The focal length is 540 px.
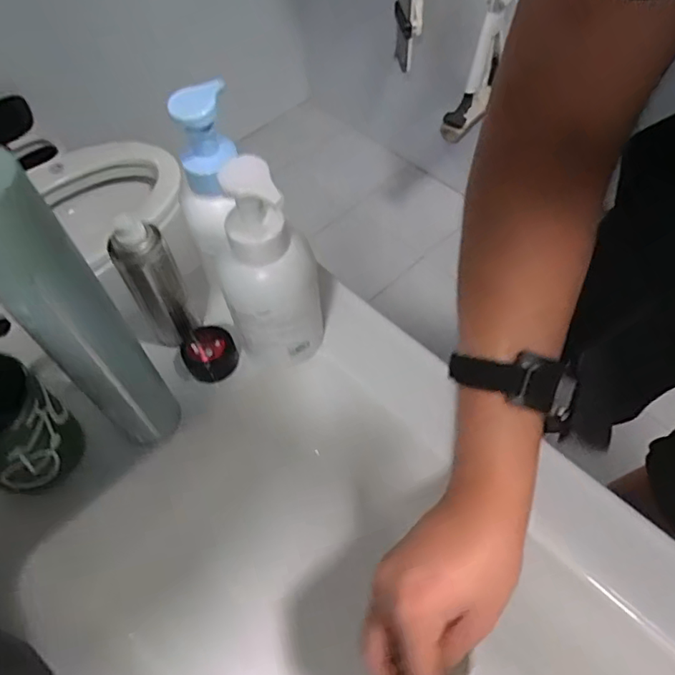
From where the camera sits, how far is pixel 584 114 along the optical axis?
31.3cm

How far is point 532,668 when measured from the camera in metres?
0.471

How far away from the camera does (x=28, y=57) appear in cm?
116.8

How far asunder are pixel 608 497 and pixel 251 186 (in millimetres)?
364

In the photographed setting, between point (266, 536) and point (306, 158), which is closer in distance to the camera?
point (266, 536)

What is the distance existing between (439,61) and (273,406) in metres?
1.472

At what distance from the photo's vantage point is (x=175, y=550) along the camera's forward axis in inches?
18.81

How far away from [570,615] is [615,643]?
4.0cm

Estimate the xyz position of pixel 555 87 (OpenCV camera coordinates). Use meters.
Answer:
(0.127, -0.145, 0.321)

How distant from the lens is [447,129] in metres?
1.247

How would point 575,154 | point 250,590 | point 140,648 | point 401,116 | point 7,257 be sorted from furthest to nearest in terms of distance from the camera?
point 401,116 → point 250,590 → point 140,648 → point 575,154 → point 7,257

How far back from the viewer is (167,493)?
18.78 inches

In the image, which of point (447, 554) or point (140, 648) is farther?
point (140, 648)

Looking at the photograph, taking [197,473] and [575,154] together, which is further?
[197,473]

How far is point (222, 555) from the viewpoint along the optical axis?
19.43 inches

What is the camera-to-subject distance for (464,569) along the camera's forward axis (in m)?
0.329

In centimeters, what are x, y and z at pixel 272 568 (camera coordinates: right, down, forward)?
(-6.2, 22.0, 50.6)

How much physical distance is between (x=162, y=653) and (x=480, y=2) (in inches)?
65.94

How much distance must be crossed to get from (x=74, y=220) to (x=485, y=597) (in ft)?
4.092

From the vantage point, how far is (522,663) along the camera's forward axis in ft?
1.560

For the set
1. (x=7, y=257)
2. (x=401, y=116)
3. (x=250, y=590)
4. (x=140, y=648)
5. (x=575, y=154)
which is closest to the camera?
(x=7, y=257)

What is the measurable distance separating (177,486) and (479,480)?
27.4 cm

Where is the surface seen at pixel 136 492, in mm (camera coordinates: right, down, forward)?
(-173, 134, 466)
